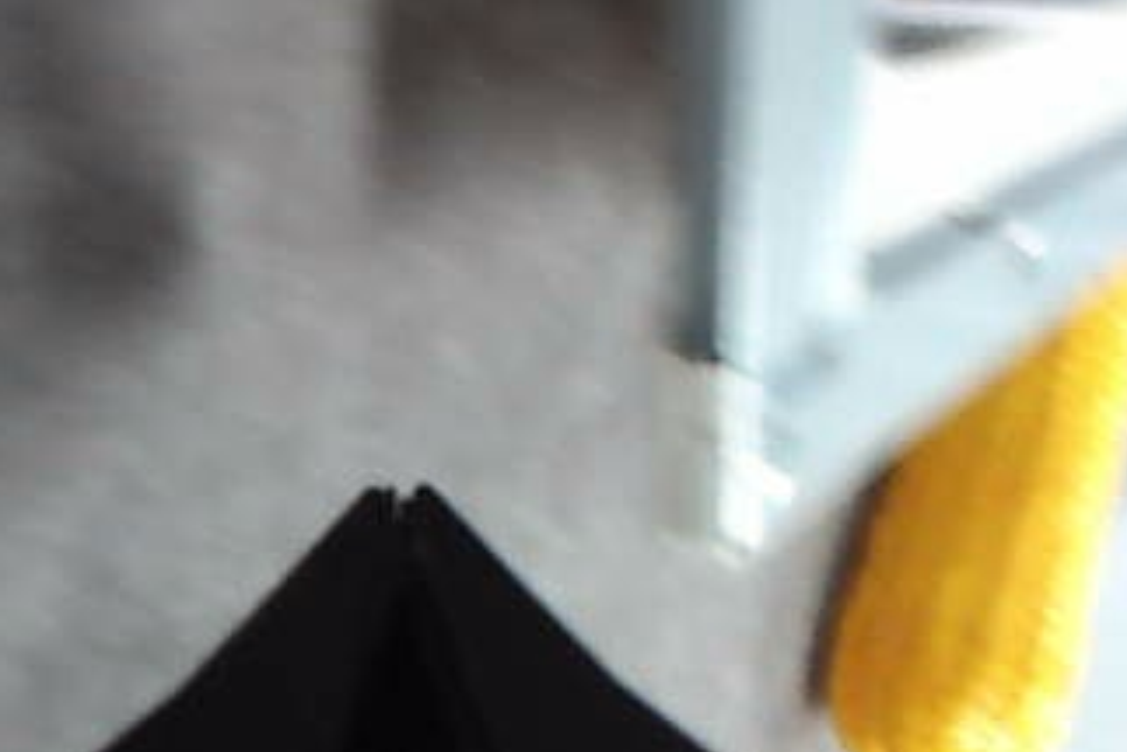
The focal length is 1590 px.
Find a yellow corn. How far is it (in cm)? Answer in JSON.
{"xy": [957, 655], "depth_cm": 29.2}
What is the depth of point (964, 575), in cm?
29.6
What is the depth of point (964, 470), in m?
0.30
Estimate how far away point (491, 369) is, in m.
0.20
